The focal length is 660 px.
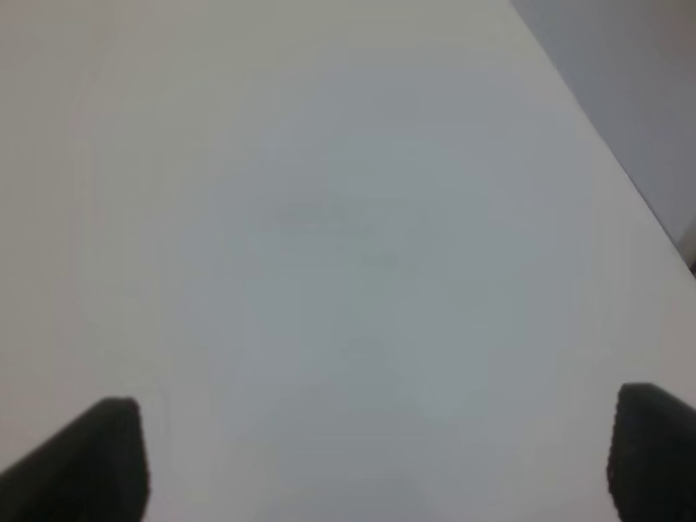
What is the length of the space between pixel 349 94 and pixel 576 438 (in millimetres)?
334

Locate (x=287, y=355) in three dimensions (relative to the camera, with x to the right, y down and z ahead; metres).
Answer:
(-0.038, 0.057, 0.405)

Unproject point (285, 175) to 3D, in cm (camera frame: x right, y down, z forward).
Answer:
(-4.9, -6.5, 50.2)

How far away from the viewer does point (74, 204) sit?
471 millimetres

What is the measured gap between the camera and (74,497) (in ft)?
0.31

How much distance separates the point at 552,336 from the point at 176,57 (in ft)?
1.30

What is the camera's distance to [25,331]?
0.41 meters

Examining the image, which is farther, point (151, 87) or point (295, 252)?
point (151, 87)

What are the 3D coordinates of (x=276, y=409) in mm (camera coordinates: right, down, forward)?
(-42, 85, 382)

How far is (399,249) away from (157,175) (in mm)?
189

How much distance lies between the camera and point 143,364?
0.40 metres

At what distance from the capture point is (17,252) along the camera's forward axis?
44.2 cm

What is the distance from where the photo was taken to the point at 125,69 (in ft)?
1.87

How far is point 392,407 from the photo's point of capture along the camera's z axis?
0.39m

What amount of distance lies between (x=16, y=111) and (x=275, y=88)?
205mm

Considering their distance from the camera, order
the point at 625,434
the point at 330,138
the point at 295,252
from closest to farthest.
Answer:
the point at 625,434 → the point at 295,252 → the point at 330,138

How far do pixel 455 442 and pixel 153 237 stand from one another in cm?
24.1

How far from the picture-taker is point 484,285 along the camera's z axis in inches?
17.63

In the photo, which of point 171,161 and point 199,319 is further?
point 171,161

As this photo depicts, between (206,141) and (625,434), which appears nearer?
(625,434)

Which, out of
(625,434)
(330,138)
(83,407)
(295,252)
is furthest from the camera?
(330,138)

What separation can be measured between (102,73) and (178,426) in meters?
0.34

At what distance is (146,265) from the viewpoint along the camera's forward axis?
1.447 ft
